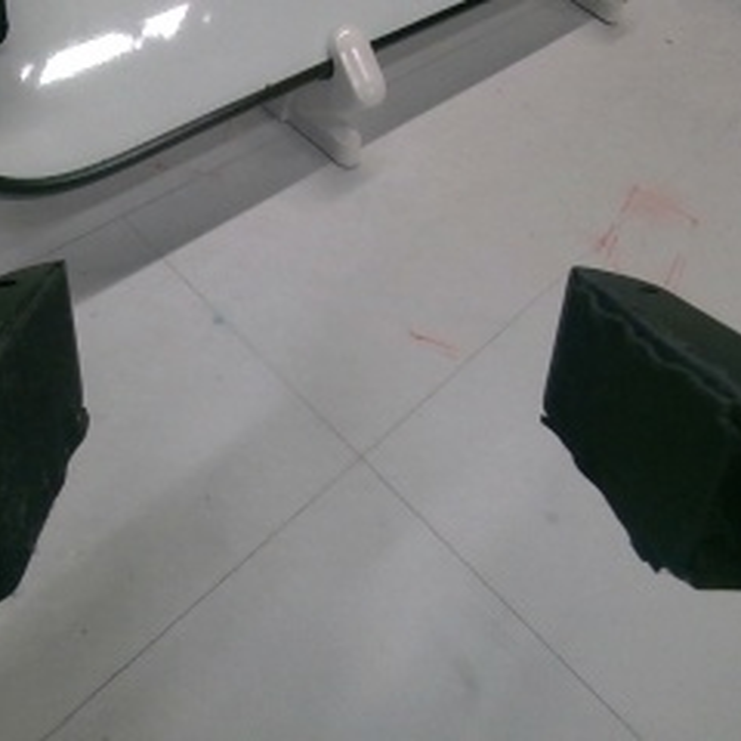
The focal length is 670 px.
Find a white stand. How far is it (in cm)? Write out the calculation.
Location: (316, 109)
Opposite edges: (309, 138), (379, 64)
Size in the image = sqrt((379 - 309)^2 + (138 - 64)^2) = 102 px
Real size ≈ 3.2 cm
Depth = focal length * real size / size in the image = 670 * 3.2 / 102 = 21.0 cm
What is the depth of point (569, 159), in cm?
23.4
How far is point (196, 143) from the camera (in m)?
0.21
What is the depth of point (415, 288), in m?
0.19
